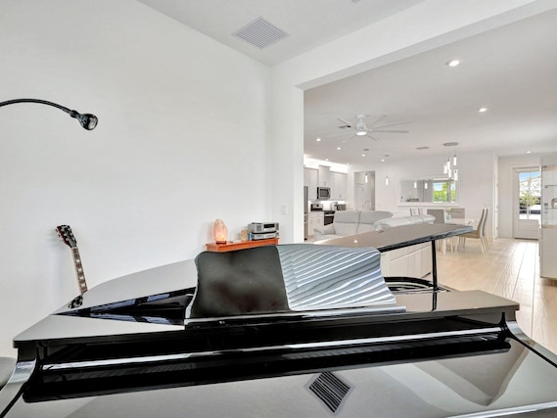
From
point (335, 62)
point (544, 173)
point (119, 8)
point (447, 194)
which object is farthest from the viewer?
point (447, 194)

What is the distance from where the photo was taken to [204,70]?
2722 millimetres

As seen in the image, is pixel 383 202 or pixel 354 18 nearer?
pixel 354 18

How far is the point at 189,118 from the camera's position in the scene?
259 cm

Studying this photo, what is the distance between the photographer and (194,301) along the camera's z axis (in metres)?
0.92

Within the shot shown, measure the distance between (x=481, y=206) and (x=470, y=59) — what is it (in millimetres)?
6847

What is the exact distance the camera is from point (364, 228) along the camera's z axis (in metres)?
5.48

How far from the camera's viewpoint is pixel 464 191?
8663 mm

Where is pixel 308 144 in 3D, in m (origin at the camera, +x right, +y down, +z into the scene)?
(0.76, -1.65, 7.02)

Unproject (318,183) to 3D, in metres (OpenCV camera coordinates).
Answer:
(1.39, -0.89, 9.65)

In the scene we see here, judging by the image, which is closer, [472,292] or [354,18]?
[472,292]

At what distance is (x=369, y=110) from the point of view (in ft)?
15.1

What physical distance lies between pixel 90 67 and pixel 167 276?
1744 millimetres

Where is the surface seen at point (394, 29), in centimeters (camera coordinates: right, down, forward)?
(99, -154, 238)

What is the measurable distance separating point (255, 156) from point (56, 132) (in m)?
1.82

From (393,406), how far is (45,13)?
9.01 feet

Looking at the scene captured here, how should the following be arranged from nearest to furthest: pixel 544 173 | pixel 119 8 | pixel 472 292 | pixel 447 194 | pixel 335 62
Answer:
pixel 472 292 → pixel 119 8 → pixel 335 62 → pixel 544 173 → pixel 447 194

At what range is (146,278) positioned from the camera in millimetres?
1276

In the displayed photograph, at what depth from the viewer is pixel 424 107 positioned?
4.42 m

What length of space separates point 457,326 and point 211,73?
2860 millimetres

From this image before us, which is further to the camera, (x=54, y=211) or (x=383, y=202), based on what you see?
(x=383, y=202)

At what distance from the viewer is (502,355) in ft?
2.80

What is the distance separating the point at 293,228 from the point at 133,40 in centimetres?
228
